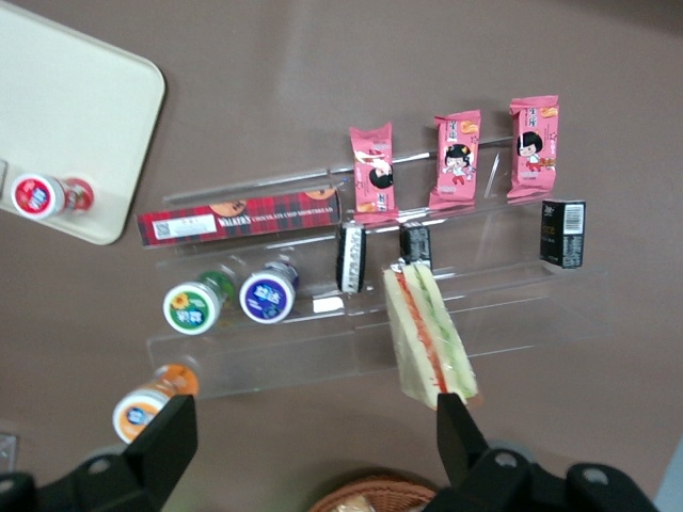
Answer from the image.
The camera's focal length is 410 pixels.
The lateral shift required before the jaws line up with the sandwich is nine centimetres to the right.
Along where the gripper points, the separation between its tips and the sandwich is twenty-one centimetres.
